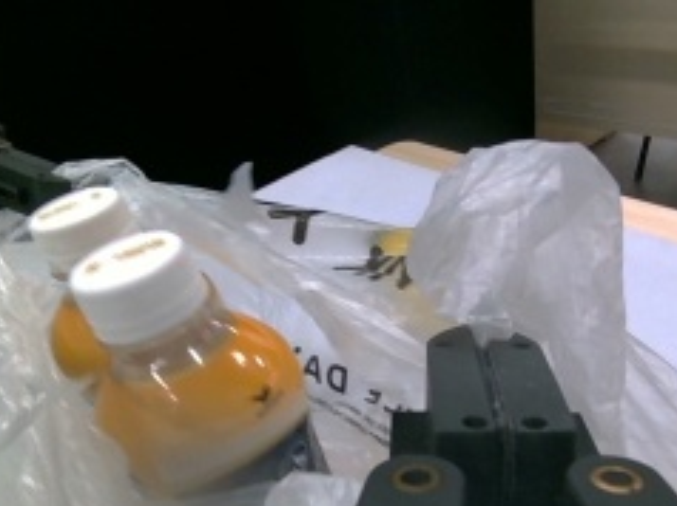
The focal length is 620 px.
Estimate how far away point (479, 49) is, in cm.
133.8
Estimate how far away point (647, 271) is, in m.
0.392
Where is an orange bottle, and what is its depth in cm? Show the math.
Position in the image: (200, 407)
Opposite edges: (158, 232), (222, 485)
Apparent span = sqrt((222 - 158)^2 + (485 - 232)^2) = 261 px
True span: about 6.9 cm
Depth = focal length * true span / apparent span = 620 * 6.9 / 261 = 16.4 cm
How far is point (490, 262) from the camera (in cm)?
13.3
